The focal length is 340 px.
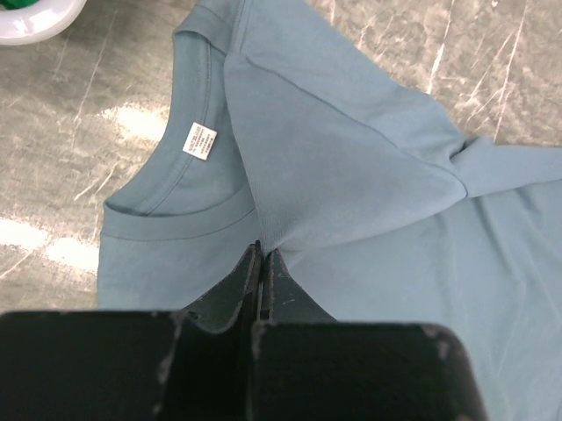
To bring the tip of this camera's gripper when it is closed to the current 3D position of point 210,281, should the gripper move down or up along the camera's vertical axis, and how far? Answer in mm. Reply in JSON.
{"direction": "down", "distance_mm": 43}

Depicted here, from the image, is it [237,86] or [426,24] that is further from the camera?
[426,24]

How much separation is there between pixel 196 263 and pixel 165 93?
5.63 inches

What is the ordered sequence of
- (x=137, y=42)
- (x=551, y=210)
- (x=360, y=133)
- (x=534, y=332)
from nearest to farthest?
(x=137, y=42) → (x=360, y=133) → (x=551, y=210) → (x=534, y=332)

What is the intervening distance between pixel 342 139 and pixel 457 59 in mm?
177

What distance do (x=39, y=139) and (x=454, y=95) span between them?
39.0 cm

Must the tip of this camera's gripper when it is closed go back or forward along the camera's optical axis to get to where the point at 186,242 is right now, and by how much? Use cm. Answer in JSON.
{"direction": "forward", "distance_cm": 14.4}

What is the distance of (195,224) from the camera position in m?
0.293

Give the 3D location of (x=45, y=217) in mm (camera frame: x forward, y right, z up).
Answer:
(256, -177, -3)

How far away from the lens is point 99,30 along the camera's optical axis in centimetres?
25.3

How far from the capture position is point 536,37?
396 mm

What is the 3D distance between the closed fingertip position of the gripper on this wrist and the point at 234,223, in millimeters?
159

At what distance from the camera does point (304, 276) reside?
1.090ft

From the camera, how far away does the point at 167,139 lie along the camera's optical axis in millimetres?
277

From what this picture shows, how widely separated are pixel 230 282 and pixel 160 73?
0.228 metres

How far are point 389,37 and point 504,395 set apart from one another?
18.47 inches

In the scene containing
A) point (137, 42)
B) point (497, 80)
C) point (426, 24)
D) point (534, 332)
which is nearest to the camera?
point (137, 42)

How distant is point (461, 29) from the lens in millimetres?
360

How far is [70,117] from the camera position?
0.833ft

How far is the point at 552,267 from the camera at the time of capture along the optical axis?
17.36 inches

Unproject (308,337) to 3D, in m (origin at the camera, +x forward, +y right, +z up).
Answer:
(0.033, 0.003, -0.012)

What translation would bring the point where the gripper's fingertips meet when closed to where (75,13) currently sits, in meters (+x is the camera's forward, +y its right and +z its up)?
(0.011, -0.091, 0.112)

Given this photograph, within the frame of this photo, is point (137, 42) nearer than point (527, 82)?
Yes

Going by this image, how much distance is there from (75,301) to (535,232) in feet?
1.652

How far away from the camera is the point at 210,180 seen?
0.959 feet

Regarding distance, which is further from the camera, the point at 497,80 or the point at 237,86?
the point at 497,80

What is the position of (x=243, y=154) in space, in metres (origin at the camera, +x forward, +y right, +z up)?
(0.271, -0.028, 0.046)
